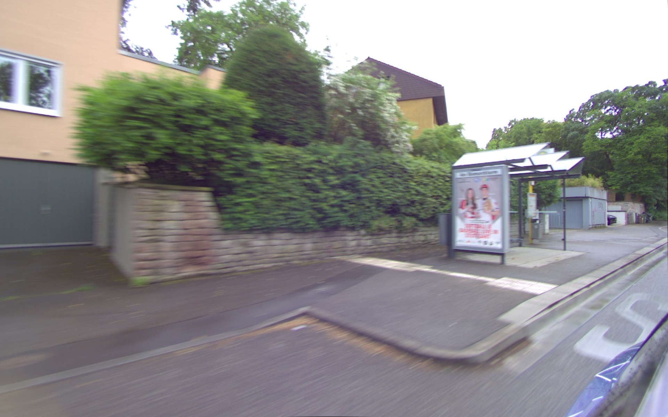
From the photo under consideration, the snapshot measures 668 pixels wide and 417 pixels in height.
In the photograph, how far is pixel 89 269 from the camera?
720cm

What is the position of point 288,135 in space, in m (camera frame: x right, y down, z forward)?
(-0.99, -1.59, 8.23)

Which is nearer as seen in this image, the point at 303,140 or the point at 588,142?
the point at 303,140

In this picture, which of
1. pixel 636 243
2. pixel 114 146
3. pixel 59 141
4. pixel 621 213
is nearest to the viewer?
pixel 114 146

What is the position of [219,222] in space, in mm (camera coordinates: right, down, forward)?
(-2212, 344, 6936)

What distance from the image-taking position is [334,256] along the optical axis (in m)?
8.94

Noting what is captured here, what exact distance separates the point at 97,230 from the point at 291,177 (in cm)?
619

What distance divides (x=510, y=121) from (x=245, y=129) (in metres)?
76.5

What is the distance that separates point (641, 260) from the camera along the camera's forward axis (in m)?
9.13

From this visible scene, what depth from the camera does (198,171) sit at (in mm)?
7547

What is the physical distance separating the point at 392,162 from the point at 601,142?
153ft

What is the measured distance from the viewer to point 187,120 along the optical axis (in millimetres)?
6322

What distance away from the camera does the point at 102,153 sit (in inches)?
265

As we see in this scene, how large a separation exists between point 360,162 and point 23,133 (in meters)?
8.63

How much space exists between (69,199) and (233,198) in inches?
218

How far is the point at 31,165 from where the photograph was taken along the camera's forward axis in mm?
8926

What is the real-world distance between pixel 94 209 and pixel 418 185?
31.4 feet

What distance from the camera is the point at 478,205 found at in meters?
8.61

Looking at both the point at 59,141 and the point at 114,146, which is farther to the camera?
the point at 59,141

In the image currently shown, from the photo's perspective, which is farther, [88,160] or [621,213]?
[621,213]

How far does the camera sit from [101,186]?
9900mm

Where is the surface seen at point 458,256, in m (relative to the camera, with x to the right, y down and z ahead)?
(3.46, 1.34, 9.29)

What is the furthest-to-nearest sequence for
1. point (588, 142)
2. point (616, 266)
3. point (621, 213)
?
1. point (588, 142)
2. point (621, 213)
3. point (616, 266)
